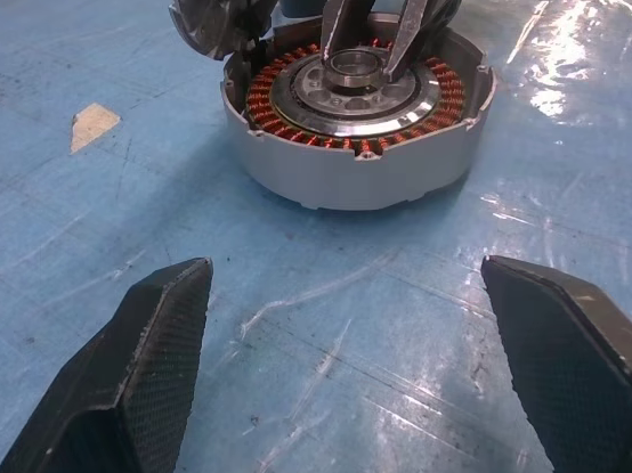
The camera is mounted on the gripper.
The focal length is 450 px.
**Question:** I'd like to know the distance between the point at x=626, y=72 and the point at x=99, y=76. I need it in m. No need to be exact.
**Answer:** about 0.26m

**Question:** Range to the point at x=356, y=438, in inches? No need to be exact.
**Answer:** about 4in

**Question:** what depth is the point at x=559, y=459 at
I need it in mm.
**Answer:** about 77mm

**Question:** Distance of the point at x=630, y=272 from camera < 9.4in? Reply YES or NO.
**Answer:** YES

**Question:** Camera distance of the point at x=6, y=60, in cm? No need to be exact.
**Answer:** about 25cm

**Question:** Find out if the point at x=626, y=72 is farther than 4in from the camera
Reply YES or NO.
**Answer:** YES

